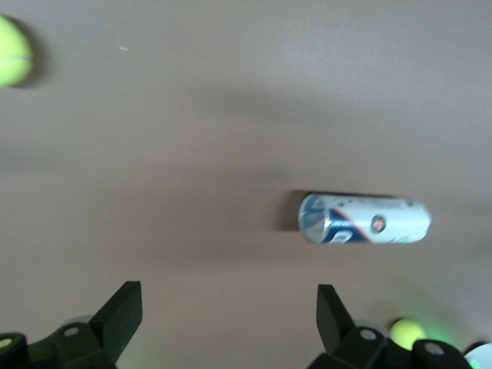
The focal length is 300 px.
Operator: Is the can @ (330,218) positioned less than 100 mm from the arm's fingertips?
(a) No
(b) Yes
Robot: a
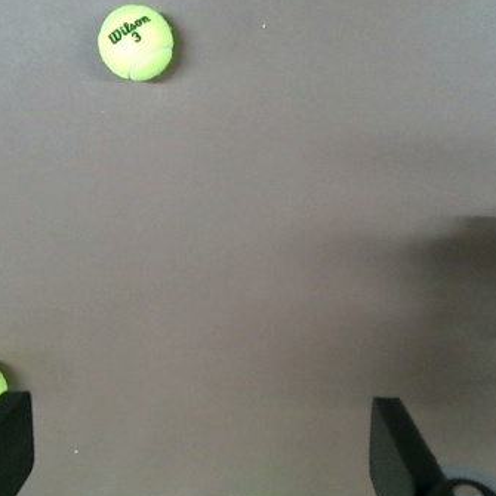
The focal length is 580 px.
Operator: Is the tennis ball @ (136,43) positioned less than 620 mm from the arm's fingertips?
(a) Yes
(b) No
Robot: a
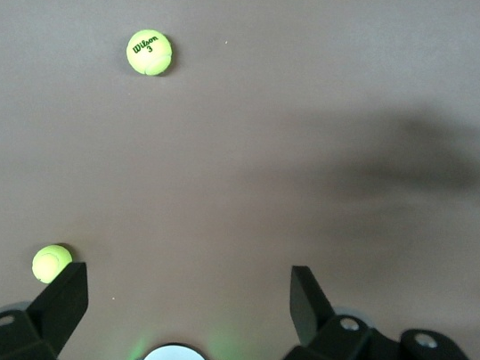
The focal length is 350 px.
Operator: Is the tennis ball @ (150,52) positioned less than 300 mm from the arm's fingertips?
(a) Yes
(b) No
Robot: b
